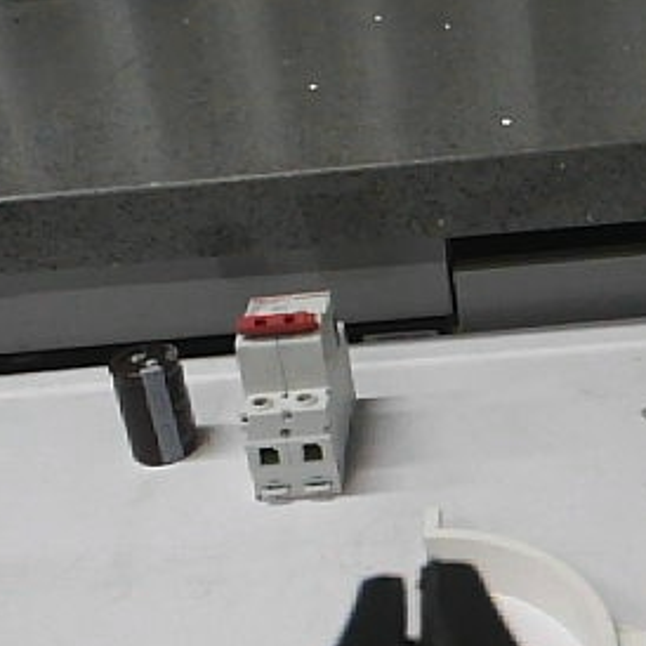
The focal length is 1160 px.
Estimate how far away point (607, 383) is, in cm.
52.8
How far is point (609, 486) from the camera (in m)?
0.455
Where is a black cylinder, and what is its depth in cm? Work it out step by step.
Pixel: (149, 387)
Opposite edges: (140, 347), (169, 463)
Apparent size = sqrt((169 - 140)**2 + (463 - 347)**2) = 120 px
Actual size ~ 5.2 cm
Distance = focal length * actual size / apparent size = 1160 * 5.2 / 120 = 50.3 cm
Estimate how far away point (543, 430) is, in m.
0.498
